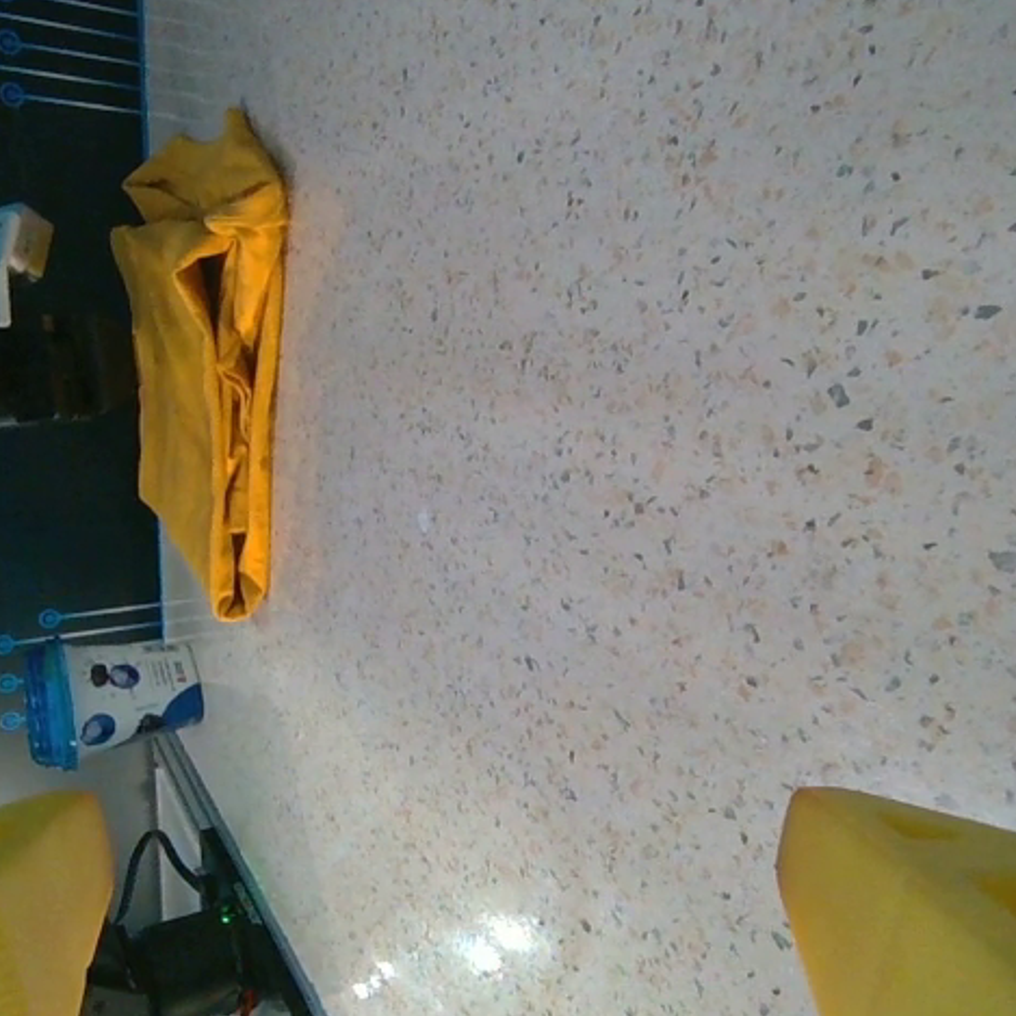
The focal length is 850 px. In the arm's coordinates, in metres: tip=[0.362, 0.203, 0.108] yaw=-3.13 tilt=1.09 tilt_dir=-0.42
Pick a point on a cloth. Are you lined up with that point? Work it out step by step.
Cloth: pixel (202, 258)
Where the gripper would land if lowered straight down: (951, 695)
Offset right in the picture ≈ -0.357 m
Offset up in the picture ≈ 0.141 m
Picture right, in the arm's axes = (cos(yaw), sin(yaw)) = (cos(-3.13), sin(-3.13)) = (-1.000, -0.012)
Picture up, in the arm's axes = (-sin(yaw), cos(yaw)) = (0.012, -1.000)
Move = offset right × picture right + offset up × picture up = -0.357 × (-1.000, -0.012) + 0.141 × (0.012, -1.000) = (0.359, -0.137) m
Target = tip + move = (0.362, 0.203) + (0.359, -0.137) = (0.721, 0.066) m
Length of the move = √(0.359² + (-0.137)²) = 0.384 m
Lined up (within 0.02 m)? 0.384 ≥ 0.02, so no
